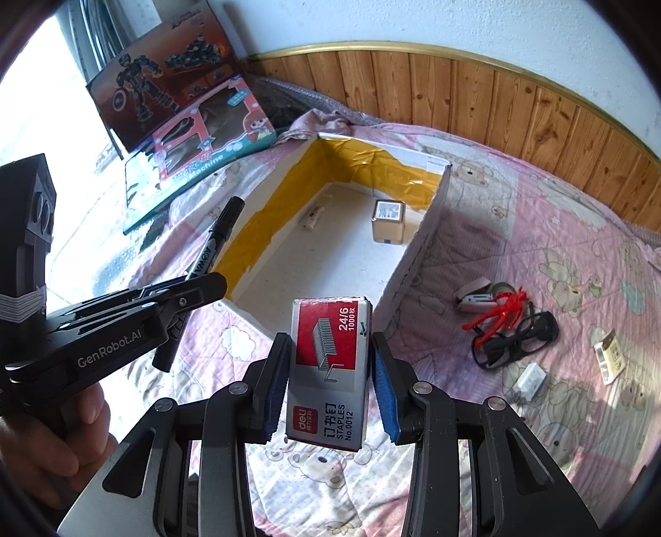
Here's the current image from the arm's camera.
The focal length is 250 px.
depth at the staple box at (329, 372): 10.5 cm
depth reading for the point at (183, 270): 45.6 cm
distance from camera to the point at (252, 140): 52.2 cm
the point at (251, 447) camera range: 27.2 cm
the point at (260, 402)/the stapler at (473, 295) farther from lens: the stapler at (473, 295)
the point at (186, 230) z distance from camera: 48.9 cm
the point at (370, 247) z distance from camera: 39.3 cm
the point at (456, 442) depth value: 5.2 cm
